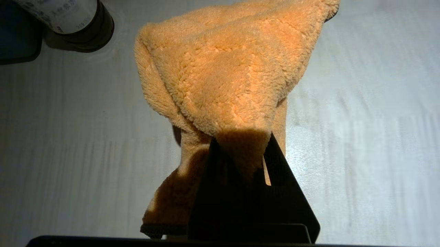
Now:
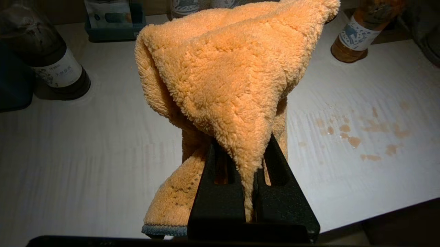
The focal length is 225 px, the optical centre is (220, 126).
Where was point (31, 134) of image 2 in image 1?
[39, 99]
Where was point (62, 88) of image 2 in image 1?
[70, 35]
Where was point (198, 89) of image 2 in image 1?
moved
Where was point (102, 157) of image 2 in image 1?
[125, 144]
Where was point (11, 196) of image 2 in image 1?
[17, 182]
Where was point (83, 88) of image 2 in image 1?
[101, 35]
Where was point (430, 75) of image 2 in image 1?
out of view
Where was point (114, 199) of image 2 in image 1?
[138, 209]
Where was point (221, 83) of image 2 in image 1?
moved
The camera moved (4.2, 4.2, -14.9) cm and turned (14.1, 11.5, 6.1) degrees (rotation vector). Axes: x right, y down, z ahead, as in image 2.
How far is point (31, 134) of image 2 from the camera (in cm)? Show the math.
Match in image 1: (39, 99)
Lens distortion: small
Corrected for the turn = (39, 99) rotated by (-14.1, -11.5, -6.1) degrees = (-54, 182)
Shift in x = -54 - 31 = -85 px
Pixels from centre = -54 - 220 = -274 px
Depth = (focal length * move right - pixels from centre * move ahead) / shift = (225 * 4.2 - (-274) * (-14.9)) / (-85) = (945 - 4082.6) / (-85) = -3137.6 / (-85) = 36.9 cm
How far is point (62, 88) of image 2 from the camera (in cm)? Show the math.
Match in image 1: (70, 35)
Lens distortion: small
Corrected for the turn = (70, 35) rotated by (-14.1, -11.5, -6.1) degrees = (-1, 105)
Shift in x = -1 - 62 = -63 px
Pixels from centre = -1 - 220 = -221 px
Depth = (focal length * move right - pixels from centre * move ahead) / shift = (225 * 4.2 - (-221) * (-14.9)) / (-63) = (945 - 3292.9) / (-63) = -2347.9 / (-63) = 37.3 cm
